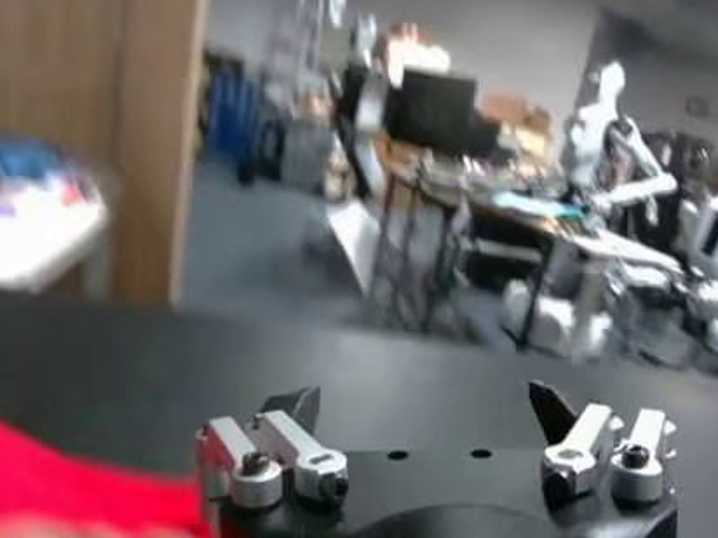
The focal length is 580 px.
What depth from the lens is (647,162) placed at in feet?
8.859

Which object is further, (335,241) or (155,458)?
(335,241)

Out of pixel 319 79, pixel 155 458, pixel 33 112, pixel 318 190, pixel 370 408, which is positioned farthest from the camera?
pixel 319 79

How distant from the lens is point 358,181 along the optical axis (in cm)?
404.0

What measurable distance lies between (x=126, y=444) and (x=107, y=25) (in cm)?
117.8

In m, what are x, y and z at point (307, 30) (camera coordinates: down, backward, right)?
(-2.862, -6.903, -0.607)

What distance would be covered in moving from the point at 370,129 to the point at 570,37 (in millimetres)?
4751

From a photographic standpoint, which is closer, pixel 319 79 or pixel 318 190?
pixel 318 190

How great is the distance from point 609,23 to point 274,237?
196.18 inches

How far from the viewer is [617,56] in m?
6.520

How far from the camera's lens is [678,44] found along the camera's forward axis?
6274 millimetres

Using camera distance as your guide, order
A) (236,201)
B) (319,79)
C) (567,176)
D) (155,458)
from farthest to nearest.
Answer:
(319,79)
(236,201)
(567,176)
(155,458)

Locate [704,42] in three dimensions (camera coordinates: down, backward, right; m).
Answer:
(-2.581, -6.167, 3.941)

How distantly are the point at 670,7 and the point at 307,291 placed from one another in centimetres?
578.1

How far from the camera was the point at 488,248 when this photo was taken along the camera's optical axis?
13.744 ft

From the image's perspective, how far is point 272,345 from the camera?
0.603 meters

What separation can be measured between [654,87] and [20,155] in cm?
711.2

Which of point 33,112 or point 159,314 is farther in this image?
point 33,112

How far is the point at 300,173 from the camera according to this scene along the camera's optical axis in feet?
20.440

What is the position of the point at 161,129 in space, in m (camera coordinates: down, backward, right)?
(-0.256, -1.078, -0.361)

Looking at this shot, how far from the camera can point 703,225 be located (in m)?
1.962

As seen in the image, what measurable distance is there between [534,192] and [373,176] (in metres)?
1.205

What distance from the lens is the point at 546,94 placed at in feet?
22.549
